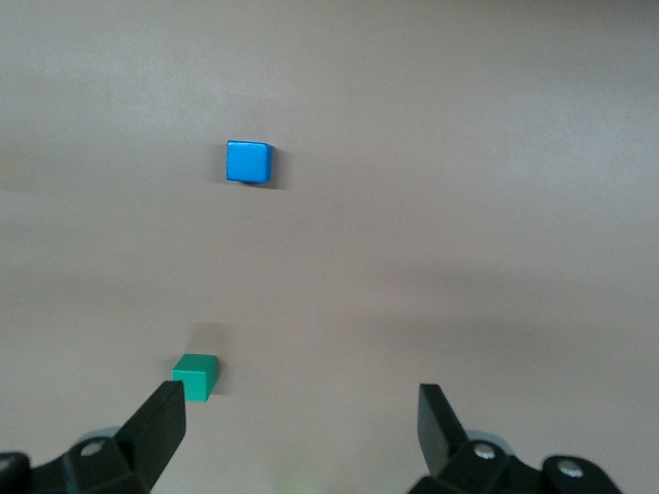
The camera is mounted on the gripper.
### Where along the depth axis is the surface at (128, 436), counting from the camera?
11.5 cm

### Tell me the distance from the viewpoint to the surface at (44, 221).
56.0 cm

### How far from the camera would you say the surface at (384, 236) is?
56.9 cm

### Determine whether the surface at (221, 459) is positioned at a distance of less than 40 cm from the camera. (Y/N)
N

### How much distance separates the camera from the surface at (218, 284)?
58.2 cm

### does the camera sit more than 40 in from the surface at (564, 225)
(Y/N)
N

